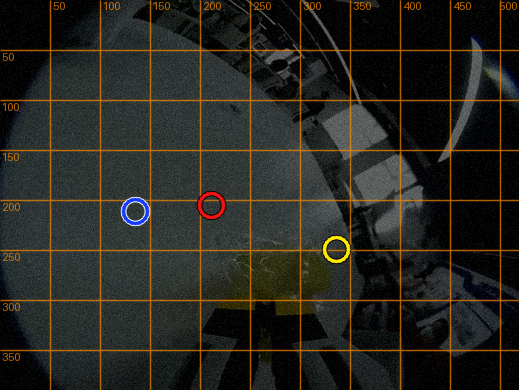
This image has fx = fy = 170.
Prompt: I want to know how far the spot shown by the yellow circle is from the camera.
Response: ~50.4 cm

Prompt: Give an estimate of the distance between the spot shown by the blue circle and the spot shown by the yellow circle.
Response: ~54.6 cm

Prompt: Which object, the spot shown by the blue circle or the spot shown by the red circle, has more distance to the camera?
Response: The spot shown by the red circle

